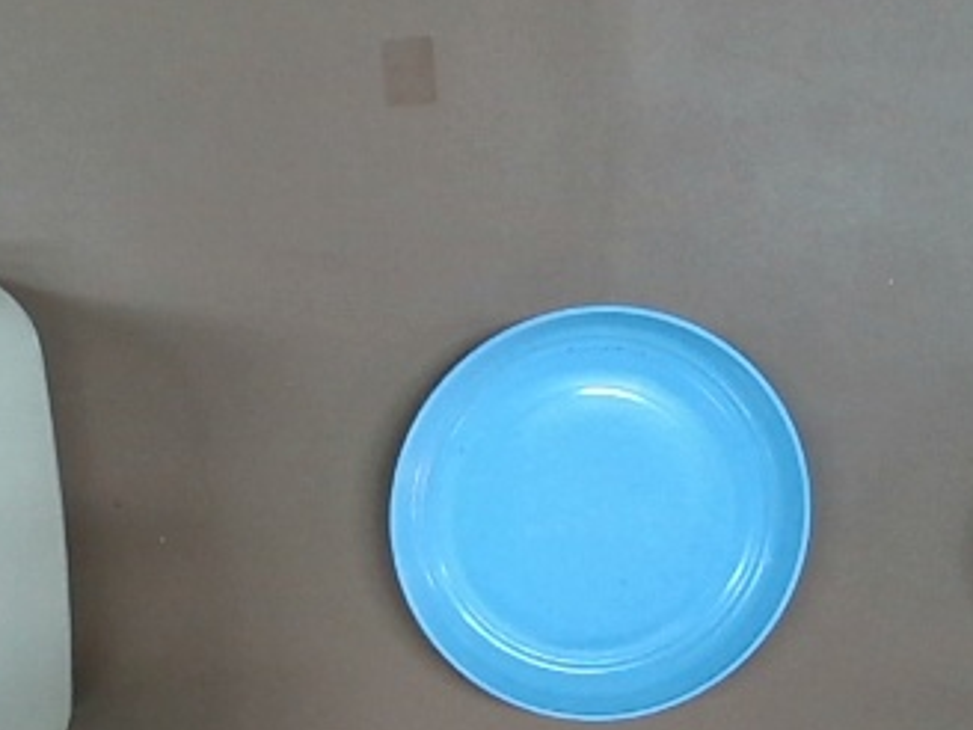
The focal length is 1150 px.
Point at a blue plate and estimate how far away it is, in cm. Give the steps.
Pixel: (603, 476)
Edge pixels: (393, 513), (808, 513)
Apparent span = 808 - 393 = 415 px
Real span ≈ 19.7 cm
Distance from the camera = focal length · real span / apparent span = 1150 · 19.7 / 415 = 54.6 cm
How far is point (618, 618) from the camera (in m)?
0.564
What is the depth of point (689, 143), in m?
0.534
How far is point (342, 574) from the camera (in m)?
0.568
